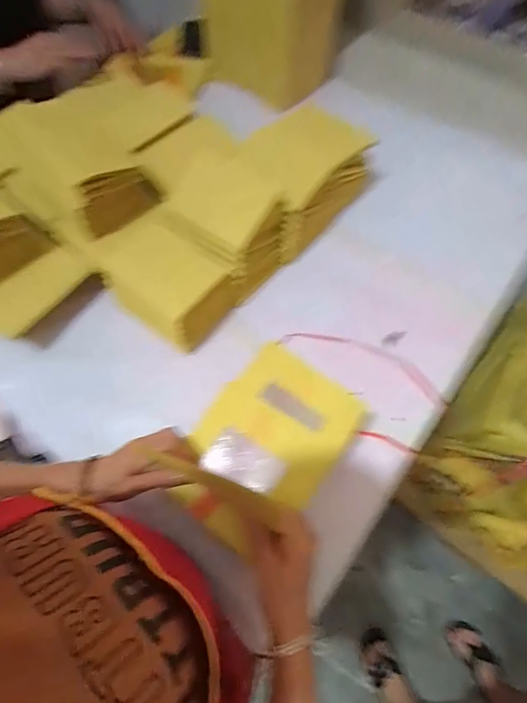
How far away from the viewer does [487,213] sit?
0.833 m

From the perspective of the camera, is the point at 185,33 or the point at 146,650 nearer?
the point at 146,650

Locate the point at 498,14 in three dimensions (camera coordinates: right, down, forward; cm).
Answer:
(52.5, -75.2, 83.3)

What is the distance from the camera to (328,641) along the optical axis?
116.7 centimetres

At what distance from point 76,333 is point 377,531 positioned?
1.176 meters

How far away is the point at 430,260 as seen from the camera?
1.971 ft

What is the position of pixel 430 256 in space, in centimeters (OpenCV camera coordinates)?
(26.6, -15.2, 59.4)

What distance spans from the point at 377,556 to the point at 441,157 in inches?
47.42

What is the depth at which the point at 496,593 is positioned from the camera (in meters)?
1.195

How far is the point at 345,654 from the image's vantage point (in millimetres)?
1148

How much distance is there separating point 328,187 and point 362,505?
49.0 centimetres

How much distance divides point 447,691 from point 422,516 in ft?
1.573

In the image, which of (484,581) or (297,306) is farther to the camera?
(484,581)

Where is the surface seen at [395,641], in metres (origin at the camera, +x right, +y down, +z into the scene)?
(0.416, 0.913, 1.174)

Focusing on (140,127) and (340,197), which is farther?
(140,127)

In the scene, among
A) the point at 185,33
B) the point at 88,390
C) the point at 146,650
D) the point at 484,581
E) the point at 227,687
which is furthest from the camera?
the point at 484,581

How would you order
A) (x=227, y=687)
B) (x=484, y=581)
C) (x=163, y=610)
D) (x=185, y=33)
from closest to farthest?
(x=163, y=610), (x=227, y=687), (x=185, y=33), (x=484, y=581)

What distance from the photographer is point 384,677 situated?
3.562 feet

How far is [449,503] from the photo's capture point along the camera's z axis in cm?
112.6

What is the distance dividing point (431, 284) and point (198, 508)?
0.506m

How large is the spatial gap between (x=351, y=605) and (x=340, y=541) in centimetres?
95.5

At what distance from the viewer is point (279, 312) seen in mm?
634

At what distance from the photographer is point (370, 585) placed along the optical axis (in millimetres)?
1239
